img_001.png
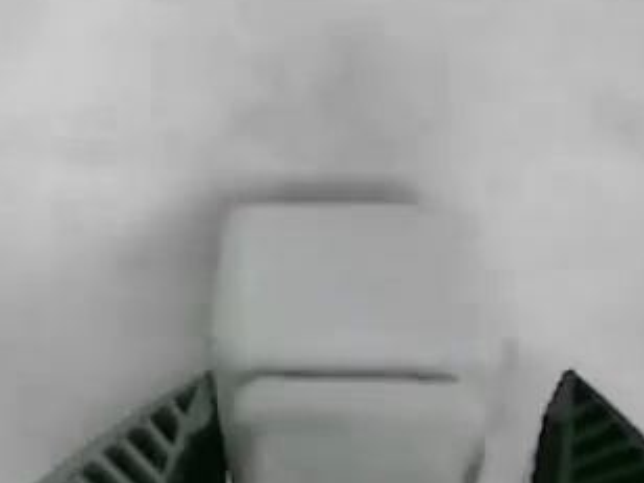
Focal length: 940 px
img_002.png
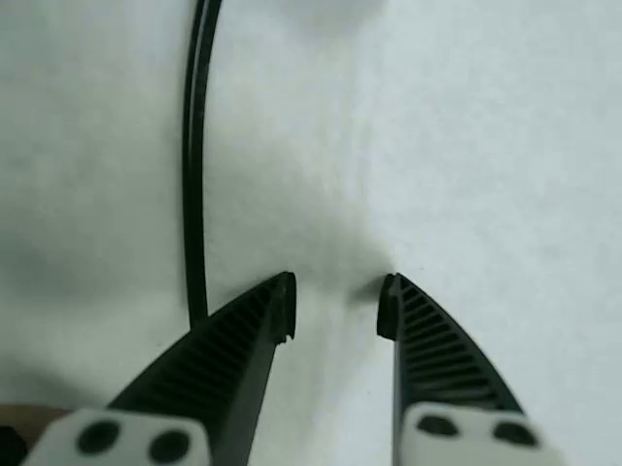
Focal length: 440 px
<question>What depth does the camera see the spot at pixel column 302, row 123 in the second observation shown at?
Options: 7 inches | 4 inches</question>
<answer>4 inches</answer>
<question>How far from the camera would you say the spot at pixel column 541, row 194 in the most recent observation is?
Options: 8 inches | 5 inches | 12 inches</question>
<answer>5 inches</answer>
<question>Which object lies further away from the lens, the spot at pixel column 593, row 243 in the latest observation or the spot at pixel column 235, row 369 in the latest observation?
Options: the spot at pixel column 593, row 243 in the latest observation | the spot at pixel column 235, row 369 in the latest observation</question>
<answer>the spot at pixel column 593, row 243 in the latest observation</answer>
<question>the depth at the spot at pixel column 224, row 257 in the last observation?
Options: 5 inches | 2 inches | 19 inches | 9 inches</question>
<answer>5 inches</answer>
